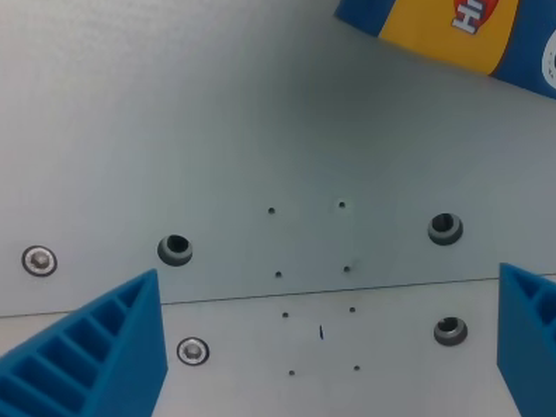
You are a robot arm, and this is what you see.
[INFO] point [459, 392] depth value: 48.0 centimeters
[INFO] point [250, 396] depth value: 48.5 centimeters
[INFO] point [256, 159] depth value: 43.1 centimeters
[INFO] point [215, 362] depth value: 47.8 centimeters
[INFO] point [353, 96] depth value: 41.7 centimeters
